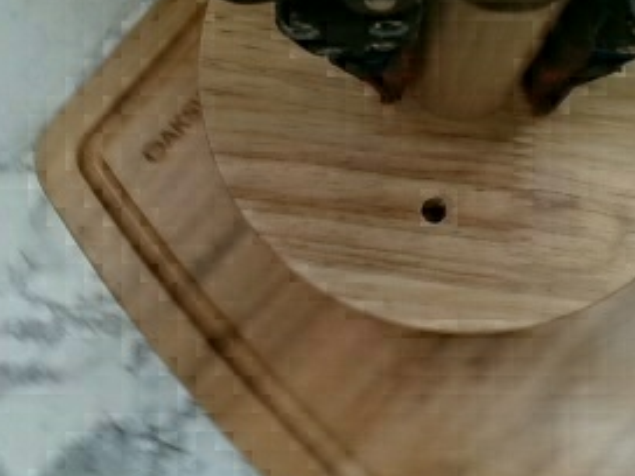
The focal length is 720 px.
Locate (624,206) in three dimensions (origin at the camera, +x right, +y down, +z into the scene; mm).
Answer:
(77, -8, 180)

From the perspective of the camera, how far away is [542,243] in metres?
0.18

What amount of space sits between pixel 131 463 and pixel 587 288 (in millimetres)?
163

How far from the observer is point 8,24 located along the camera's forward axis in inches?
11.65

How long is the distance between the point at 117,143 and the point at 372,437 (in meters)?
0.13

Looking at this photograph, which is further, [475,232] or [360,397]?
[360,397]

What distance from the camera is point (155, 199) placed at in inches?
9.73

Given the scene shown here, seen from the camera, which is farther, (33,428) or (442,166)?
(33,428)

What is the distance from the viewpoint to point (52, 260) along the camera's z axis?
27.2 cm

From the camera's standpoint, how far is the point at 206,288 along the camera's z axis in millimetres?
237

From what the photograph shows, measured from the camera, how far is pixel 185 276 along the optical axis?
0.24 m

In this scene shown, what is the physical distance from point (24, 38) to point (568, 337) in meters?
0.24

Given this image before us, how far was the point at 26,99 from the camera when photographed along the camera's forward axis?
28.7cm

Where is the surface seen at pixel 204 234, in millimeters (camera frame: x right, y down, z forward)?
(-38, -1, 241)

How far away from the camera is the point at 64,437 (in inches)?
10.20

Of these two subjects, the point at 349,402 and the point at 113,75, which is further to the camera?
the point at 113,75

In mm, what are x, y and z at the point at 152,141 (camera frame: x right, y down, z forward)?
(-57, -34, 251)

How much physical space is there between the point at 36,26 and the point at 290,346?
0.565 ft

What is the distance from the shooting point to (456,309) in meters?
0.18

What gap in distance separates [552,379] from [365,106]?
0.10 meters

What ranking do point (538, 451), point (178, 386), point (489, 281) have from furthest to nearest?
1. point (178, 386)
2. point (538, 451)
3. point (489, 281)

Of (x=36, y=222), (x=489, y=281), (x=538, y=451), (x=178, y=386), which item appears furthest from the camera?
(x=36, y=222)

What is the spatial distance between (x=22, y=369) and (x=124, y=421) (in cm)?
4.5
